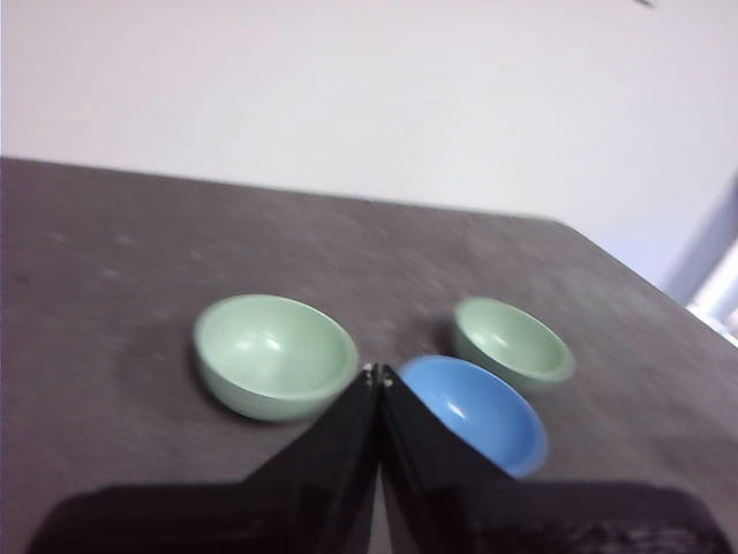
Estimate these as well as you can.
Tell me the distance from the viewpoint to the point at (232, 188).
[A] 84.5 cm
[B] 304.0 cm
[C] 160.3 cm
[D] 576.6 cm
A

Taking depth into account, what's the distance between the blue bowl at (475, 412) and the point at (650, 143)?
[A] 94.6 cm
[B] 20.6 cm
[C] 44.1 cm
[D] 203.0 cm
A

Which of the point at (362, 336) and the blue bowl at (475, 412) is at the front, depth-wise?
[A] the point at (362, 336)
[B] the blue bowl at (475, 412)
B

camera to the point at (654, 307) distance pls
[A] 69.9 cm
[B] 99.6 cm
B

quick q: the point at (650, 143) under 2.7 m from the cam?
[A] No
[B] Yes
B

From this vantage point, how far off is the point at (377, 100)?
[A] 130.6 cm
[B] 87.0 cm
B

